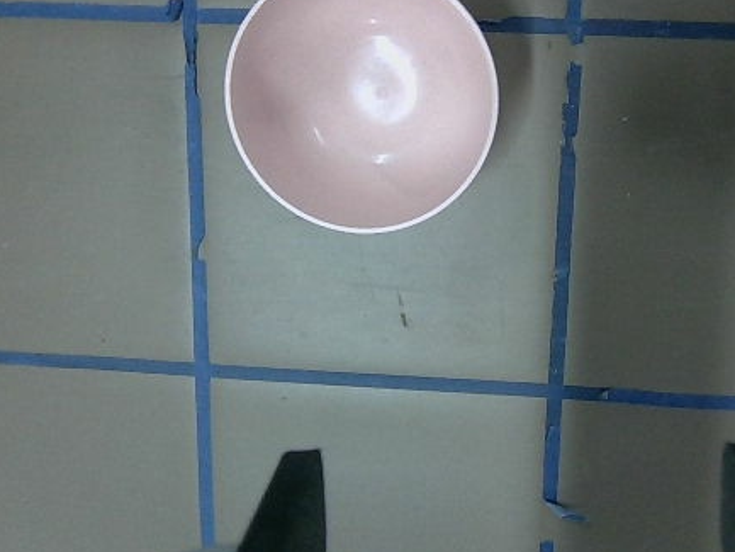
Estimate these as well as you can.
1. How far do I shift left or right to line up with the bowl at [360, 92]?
Approximately 7.3 cm to the left.
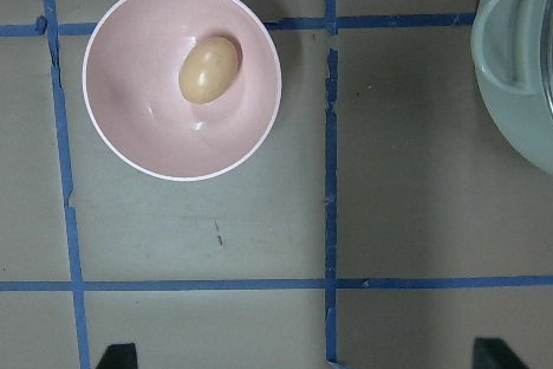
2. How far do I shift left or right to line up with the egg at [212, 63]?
Approximately 4.9 cm to the left.
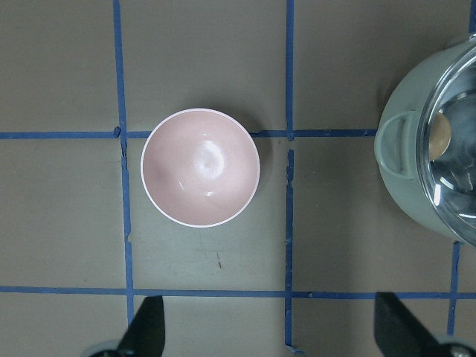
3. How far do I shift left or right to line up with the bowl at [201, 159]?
Approximately 6.8 cm to the left.
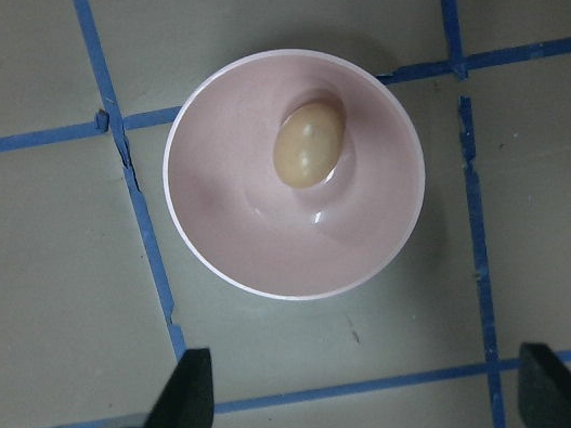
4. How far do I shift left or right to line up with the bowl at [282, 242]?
Approximately 3.8 cm to the left.
